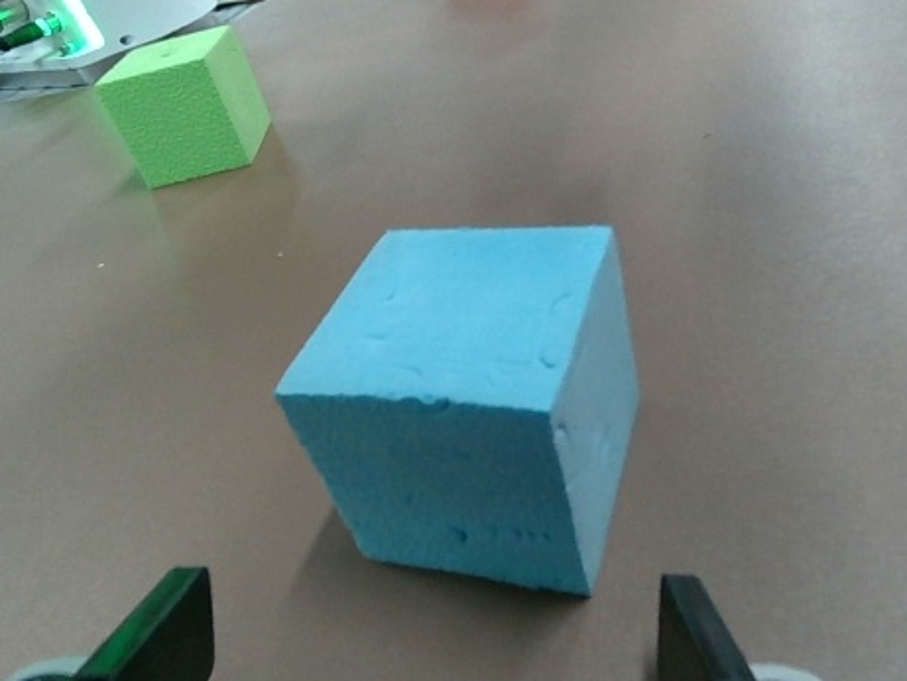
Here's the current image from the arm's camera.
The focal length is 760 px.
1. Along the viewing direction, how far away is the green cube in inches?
15.5 inches
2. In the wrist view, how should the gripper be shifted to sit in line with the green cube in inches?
Left by 5.8 inches / up by 5.6 inches
